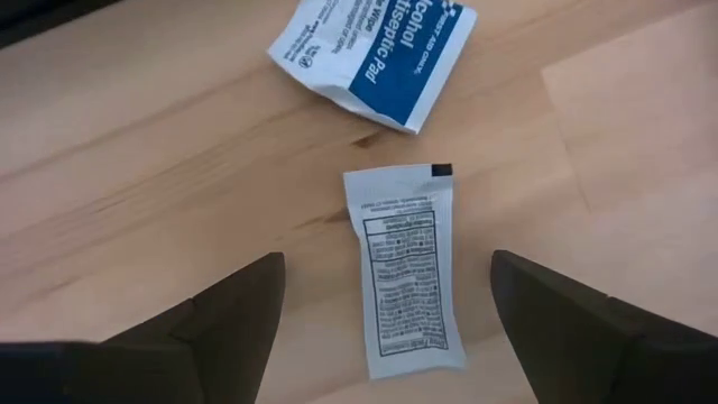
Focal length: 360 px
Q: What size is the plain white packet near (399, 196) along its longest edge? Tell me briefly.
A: A ruler laid along the plain white packet near (399, 196) would read about 0.06 metres.
